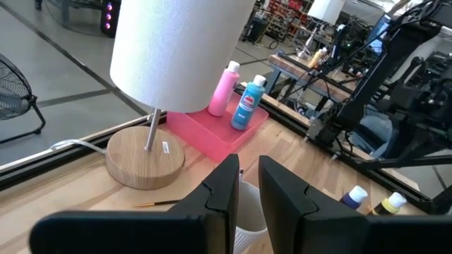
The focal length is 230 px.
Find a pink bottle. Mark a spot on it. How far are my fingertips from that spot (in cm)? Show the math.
Where the fingertips would meet: pixel (248, 168), depth ≈ 11.0 cm
Pink bottle: pixel (229, 77), depth ≈ 62.8 cm
Forward = object depth - fingertip depth = 62.8 - 11.0 = 51.8 cm
Right of the fingertips ≈ -0.3 cm
Down from the fingertips ≈ -15.9 cm
Total distance = sqrt(forward^2 + right^2 + down^2) = sqrt(51.8^2 + (-0.3)^2 + (-15.9)^2) = 54.2 cm
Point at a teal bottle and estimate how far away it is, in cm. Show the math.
Pixel: (255, 91)
Edge pixels: (236, 129), (261, 76)
Size in pixels = sqrt((261 - 236)^2 + (129 - 76)^2) = 59 px
True size ≈ 16.5 cm
Depth = focal length * true size / size in pixels = 230 * 16.5 / 59 = 64.3 cm
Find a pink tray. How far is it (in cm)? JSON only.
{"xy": [206, 130], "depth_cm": 49.8}
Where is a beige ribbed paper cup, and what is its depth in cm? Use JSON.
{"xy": [248, 237], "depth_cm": 27.6}
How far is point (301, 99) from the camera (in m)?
2.78
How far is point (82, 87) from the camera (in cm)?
212.6
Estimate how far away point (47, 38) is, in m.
2.64
